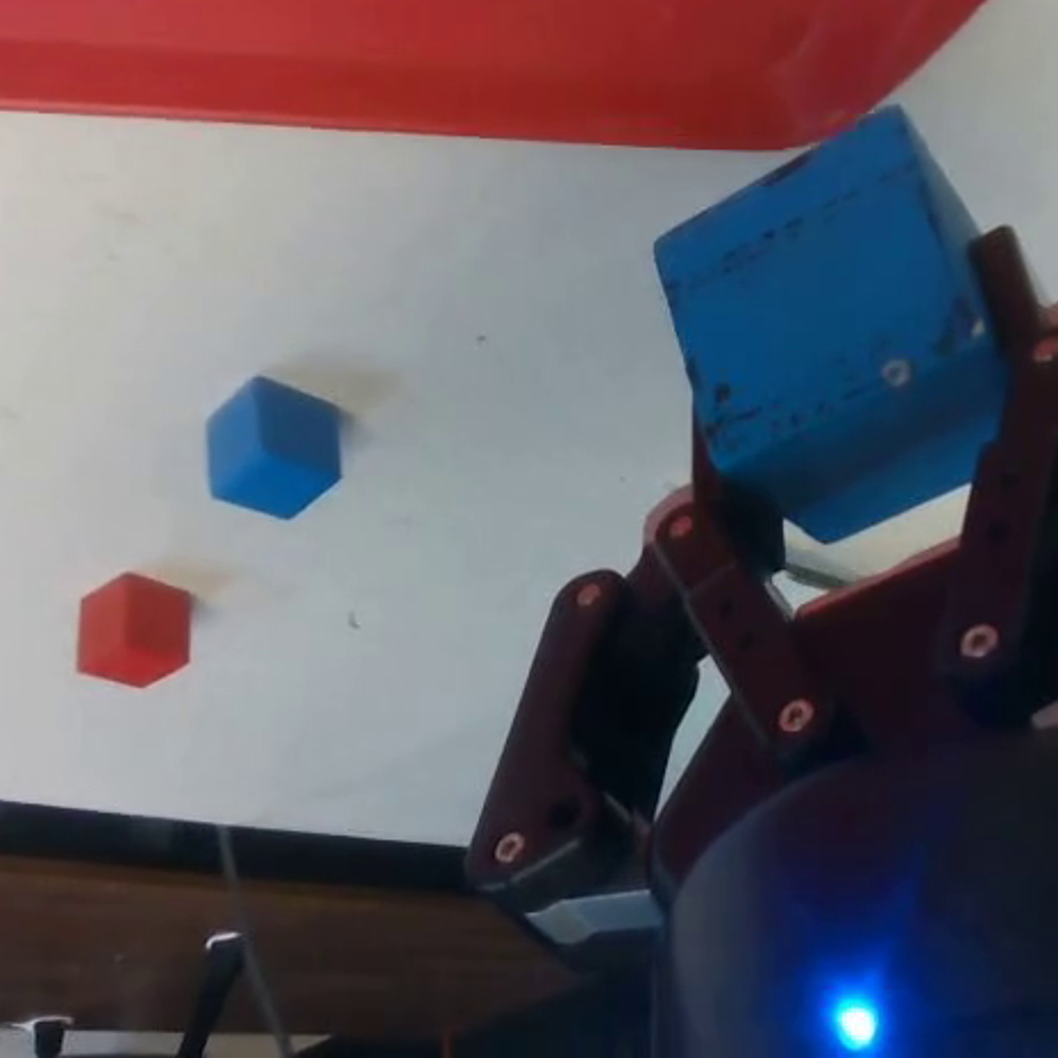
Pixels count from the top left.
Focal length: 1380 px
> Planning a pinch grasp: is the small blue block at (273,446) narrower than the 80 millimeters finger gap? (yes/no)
yes
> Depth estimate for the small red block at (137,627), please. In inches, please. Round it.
20 inches
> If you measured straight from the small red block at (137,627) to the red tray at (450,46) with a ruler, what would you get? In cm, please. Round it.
27 centimeters
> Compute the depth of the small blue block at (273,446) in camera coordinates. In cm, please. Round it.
41 centimeters
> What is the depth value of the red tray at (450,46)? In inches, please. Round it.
13 inches
